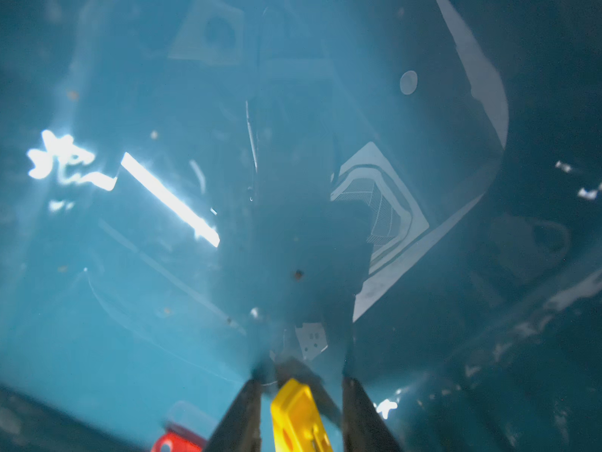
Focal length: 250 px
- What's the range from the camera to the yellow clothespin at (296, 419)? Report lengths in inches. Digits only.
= 3.3
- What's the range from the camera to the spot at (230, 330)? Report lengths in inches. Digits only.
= 3.2
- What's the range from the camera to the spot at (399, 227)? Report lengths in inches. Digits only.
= 2.7
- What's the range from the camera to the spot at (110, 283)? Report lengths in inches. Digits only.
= 2.9
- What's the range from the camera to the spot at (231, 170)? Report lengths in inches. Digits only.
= 2.4
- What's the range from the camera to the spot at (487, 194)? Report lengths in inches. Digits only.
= 2.5
